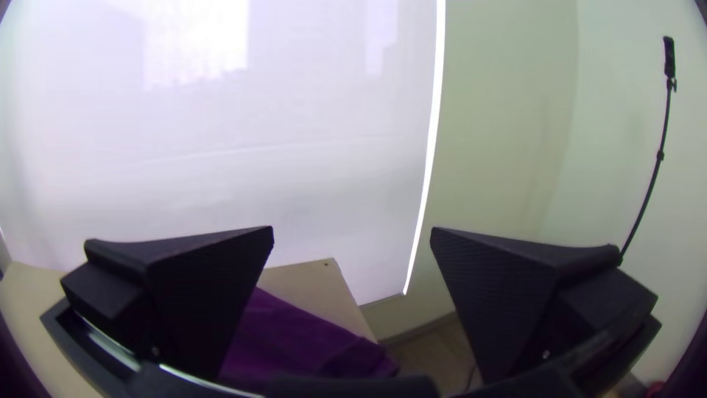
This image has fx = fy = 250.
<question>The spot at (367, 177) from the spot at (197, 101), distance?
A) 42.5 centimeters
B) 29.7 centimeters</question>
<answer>A</answer>
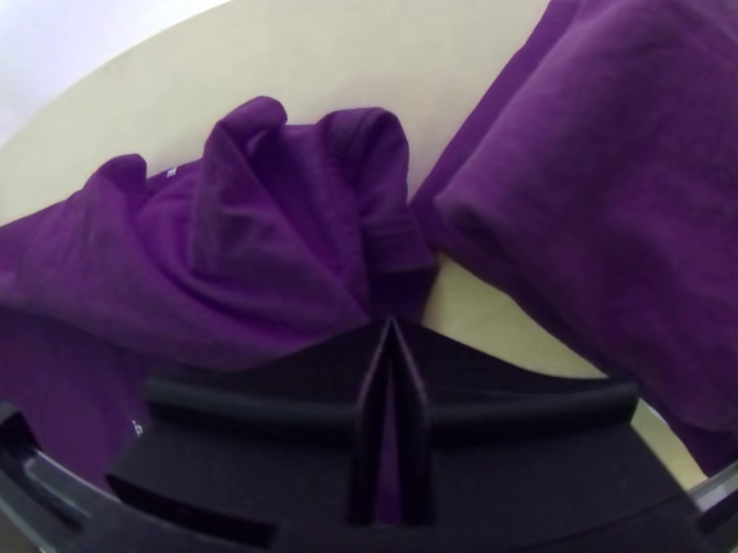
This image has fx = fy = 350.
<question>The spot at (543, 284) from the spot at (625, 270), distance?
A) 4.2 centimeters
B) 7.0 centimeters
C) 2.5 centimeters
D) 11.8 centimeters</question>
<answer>C</answer>
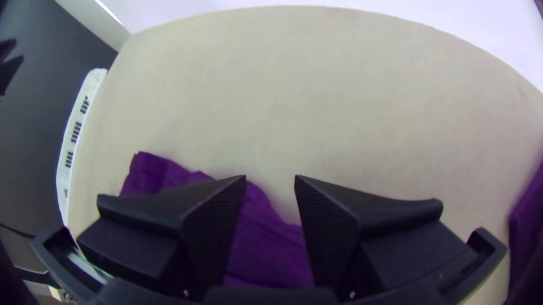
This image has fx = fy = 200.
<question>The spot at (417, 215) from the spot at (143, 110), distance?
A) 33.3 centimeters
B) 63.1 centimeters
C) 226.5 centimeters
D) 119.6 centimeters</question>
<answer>A</answer>
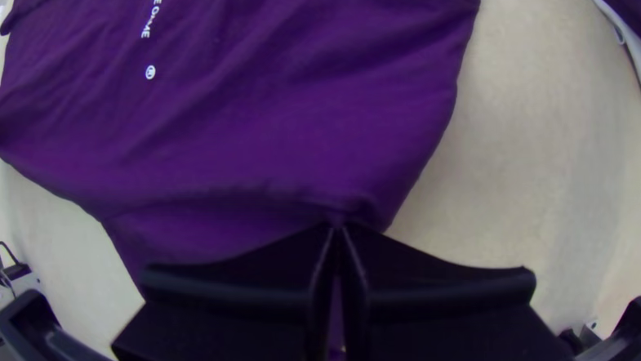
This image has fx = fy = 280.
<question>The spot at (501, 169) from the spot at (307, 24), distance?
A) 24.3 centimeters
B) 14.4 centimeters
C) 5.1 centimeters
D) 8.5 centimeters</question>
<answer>B</answer>
